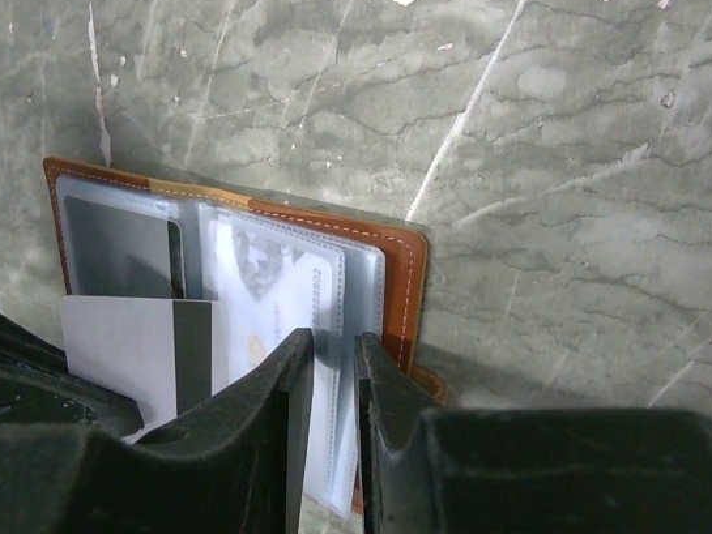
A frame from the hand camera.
**Which of these is closer to the viewer: the spot at (392,76) or the spot at (214,278)?**
The spot at (392,76).

**Which of these is closer to the viewer: the spot at (410,28) or the spot at (92,165)?**
The spot at (410,28).

**Which of these is closer to the viewer: the spot at (323,179) or the spot at (677,351)?**
The spot at (677,351).

